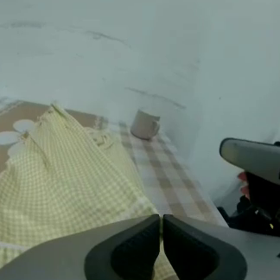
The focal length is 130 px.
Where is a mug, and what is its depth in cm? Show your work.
Location: (144, 124)
Opposite edges: (133, 121), (158, 131)
Apparent size = sqrt((158 - 133)^2 + (131 - 121)^2) = 27 px
Physical size: about 9.0 cm
Depth = focal length * physical size / apparent size = 130 * 9.0 / 27 = 43.3 cm
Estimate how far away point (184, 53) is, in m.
0.426
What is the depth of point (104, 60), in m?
0.373
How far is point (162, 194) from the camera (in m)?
0.261
